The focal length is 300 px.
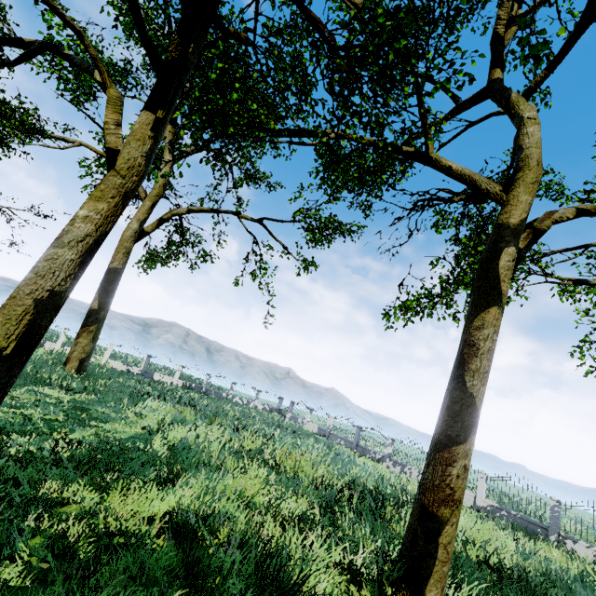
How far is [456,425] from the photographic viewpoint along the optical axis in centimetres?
633

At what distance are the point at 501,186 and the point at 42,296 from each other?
1087 cm

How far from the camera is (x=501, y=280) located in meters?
7.02

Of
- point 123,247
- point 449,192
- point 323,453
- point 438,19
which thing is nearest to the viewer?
point 438,19

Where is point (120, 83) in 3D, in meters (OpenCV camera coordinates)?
(-14.91, -18.04, 25.05)

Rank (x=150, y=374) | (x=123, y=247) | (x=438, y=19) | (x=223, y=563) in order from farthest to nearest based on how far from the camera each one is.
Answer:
(x=150, y=374) > (x=123, y=247) > (x=438, y=19) > (x=223, y=563)

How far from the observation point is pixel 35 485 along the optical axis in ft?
17.9

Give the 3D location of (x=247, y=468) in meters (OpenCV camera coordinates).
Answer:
(-1.61, 5.41, 9.43)

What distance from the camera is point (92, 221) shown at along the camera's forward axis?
5.39 metres

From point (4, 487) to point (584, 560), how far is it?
1934 centimetres

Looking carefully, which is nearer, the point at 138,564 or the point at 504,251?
the point at 138,564

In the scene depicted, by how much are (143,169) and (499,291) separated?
27.3 ft

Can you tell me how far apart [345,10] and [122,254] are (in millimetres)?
17308

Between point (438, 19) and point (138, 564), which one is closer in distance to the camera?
point (138, 564)

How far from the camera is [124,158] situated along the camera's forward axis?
5906 mm

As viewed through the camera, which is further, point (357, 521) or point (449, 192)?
point (449, 192)

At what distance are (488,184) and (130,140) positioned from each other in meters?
9.22

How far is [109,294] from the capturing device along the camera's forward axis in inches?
717

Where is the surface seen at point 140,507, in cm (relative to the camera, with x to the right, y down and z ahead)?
(-287, 381, 543)

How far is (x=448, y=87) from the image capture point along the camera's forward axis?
25.4ft

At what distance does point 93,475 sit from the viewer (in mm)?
6418

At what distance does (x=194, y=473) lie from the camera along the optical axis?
779cm

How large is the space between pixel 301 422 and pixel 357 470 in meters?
16.8
